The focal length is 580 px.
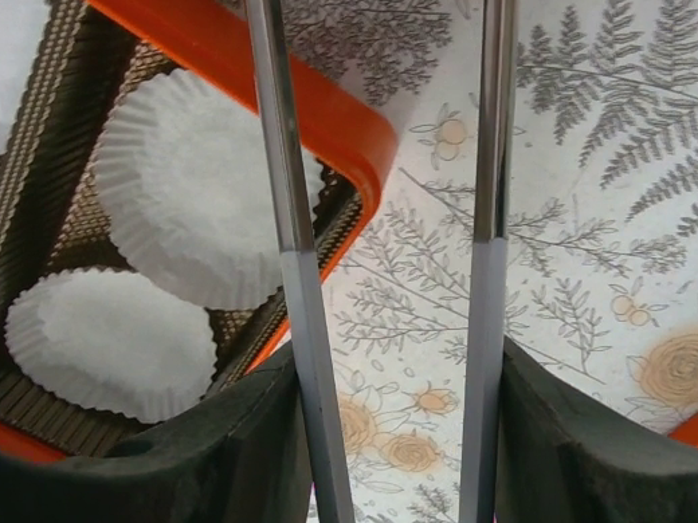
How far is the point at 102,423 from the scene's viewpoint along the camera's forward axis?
0.941ft

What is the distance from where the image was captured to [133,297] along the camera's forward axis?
27.2cm

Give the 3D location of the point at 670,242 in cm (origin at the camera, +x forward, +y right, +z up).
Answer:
(22.2, 13.0, 0.8)

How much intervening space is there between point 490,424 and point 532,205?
140mm

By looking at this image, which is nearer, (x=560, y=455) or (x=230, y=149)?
(x=560, y=455)

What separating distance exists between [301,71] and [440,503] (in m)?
0.24

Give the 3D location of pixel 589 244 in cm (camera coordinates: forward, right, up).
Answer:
(22.9, 9.9, 0.7)

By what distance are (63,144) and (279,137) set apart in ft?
0.47

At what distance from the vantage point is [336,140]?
17.6 cm

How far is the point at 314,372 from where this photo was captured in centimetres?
10.8

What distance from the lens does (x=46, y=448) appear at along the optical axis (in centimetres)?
27.3

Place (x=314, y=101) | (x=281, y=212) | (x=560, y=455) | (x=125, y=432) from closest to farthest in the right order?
1. (x=560, y=455)
2. (x=281, y=212)
3. (x=314, y=101)
4. (x=125, y=432)

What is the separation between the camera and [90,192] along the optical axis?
0.818 feet

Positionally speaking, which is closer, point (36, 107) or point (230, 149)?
point (36, 107)

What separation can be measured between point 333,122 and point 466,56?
58mm

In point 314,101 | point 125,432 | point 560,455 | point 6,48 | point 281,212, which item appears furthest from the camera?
point 125,432

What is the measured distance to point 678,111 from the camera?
0.20m

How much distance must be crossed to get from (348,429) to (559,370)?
112 mm

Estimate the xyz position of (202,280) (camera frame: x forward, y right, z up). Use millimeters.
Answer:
(250, -61, -8)

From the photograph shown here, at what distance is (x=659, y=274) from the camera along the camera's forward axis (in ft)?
0.75

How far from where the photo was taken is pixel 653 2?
185 millimetres

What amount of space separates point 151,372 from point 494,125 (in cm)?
23.9

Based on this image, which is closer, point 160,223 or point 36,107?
point 36,107
